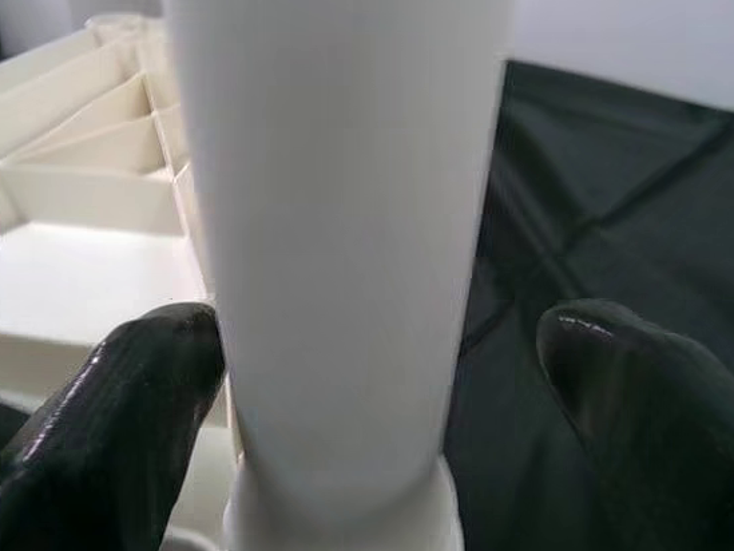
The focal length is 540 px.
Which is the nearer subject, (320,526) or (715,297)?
(320,526)

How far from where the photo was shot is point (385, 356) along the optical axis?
6.4 centimetres

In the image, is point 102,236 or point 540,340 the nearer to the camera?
point 540,340

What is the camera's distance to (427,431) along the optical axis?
0.077m

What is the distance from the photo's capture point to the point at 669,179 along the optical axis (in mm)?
427

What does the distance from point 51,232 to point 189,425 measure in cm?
28.4

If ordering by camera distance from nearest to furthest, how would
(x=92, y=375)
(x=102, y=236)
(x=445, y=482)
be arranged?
1. (x=92, y=375)
2. (x=445, y=482)
3. (x=102, y=236)

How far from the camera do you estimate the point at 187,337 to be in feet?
0.262

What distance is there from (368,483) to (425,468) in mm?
10

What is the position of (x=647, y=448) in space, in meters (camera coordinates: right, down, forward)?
(0.037, 0.023, 0.072)

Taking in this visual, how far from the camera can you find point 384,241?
0.056 m

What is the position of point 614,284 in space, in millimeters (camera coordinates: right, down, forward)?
(147, 5, 327)

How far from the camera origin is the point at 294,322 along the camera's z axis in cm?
6.1

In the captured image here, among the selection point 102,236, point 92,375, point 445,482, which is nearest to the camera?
point 92,375

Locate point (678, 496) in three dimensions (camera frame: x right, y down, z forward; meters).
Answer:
(0.038, 0.027, 0.066)

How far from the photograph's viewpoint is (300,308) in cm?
6.0

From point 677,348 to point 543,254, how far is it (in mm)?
280

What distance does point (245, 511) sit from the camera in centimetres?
8.6

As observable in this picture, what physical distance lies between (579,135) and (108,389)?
0.480m

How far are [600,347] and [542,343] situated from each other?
18 mm

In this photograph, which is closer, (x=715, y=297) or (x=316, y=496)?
(x=316, y=496)

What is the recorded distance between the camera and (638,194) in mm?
410

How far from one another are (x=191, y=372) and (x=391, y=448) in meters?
0.032
